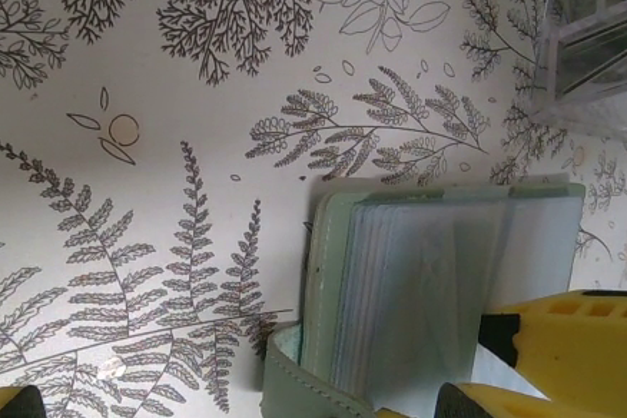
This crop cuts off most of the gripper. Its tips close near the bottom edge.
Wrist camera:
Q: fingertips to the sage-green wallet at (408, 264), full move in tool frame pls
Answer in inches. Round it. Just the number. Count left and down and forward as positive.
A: -2, 1, 3
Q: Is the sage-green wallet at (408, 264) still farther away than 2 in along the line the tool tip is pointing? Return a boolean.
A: True
